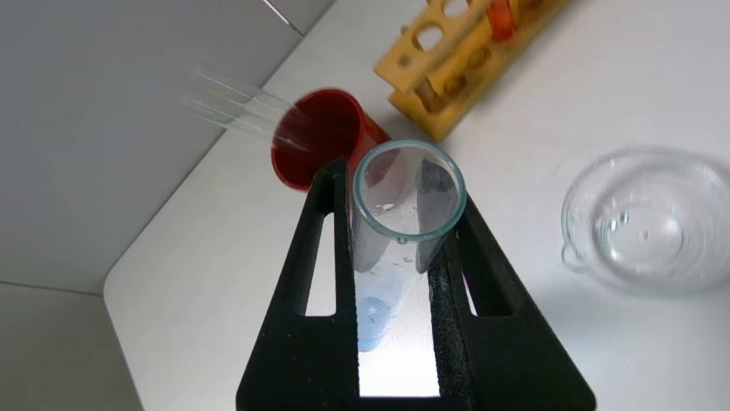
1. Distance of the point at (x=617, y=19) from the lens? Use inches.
13.9
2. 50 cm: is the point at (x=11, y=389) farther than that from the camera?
Yes
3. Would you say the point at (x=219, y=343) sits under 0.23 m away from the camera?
No
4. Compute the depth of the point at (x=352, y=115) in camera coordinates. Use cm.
36.6
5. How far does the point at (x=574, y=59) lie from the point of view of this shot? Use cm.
35.9
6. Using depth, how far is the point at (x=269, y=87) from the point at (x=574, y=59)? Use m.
0.309
